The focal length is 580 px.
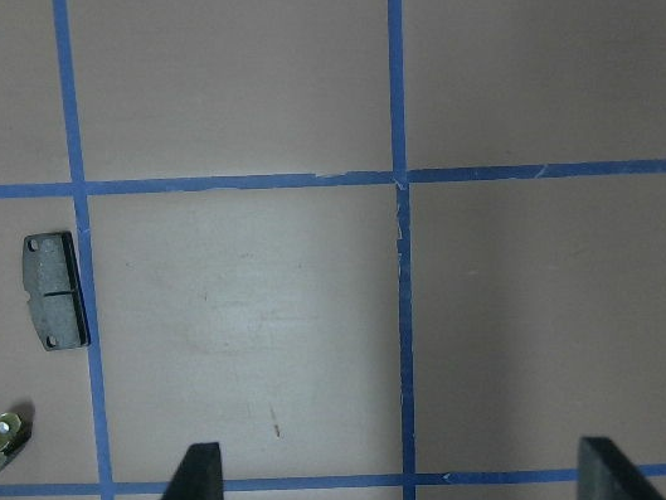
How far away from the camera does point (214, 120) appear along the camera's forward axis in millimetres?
431

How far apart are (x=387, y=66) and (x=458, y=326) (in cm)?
20.2

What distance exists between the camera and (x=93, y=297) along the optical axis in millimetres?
452

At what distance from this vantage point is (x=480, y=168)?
1.404 feet

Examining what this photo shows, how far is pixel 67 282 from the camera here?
441 mm

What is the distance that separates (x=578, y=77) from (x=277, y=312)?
0.925 feet

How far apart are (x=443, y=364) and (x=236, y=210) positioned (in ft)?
0.65

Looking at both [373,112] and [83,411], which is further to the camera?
[83,411]

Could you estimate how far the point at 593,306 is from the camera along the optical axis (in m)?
0.44

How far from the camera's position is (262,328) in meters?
0.45

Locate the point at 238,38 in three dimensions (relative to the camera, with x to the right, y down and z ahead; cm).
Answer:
(-6.8, -15.3, 42.2)

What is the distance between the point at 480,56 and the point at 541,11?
2.08 inches

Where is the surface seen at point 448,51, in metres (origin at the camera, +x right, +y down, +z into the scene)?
(0.084, -0.144, 0.417)

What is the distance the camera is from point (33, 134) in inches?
17.20

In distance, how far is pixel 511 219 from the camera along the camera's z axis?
432 mm

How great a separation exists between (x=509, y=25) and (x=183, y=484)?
390 millimetres

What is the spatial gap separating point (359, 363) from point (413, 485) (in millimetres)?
110

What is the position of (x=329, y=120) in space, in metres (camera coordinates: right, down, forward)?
(-0.003, -0.095, 0.427)

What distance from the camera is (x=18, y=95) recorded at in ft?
1.42

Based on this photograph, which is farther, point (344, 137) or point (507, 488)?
point (507, 488)
